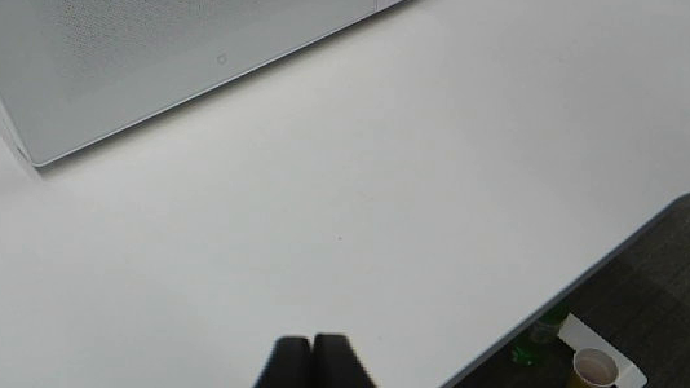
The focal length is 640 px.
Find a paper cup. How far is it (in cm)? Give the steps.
Position in the image: (593, 373)
Endpoints: (571, 371), (614, 382)
Apparent size = sqrt((614 - 571)^2 + (382 - 371)^2) = 44 px
Actual size: about 7.9 cm
Depth = focal length * actual size / apparent size = 640 * 7.9 / 44 = 114.9 cm
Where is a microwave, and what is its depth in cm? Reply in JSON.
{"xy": [83, 35], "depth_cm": 45.9}
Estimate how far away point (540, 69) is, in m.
0.592
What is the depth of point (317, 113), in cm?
55.9
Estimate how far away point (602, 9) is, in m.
0.655
